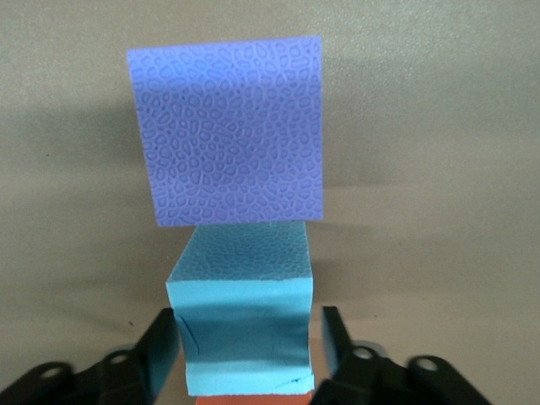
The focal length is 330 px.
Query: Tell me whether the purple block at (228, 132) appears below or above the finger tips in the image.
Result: Above
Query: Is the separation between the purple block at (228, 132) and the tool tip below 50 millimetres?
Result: No
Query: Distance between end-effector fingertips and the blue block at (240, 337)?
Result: 0.034 metres
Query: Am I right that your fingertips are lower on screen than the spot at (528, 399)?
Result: No
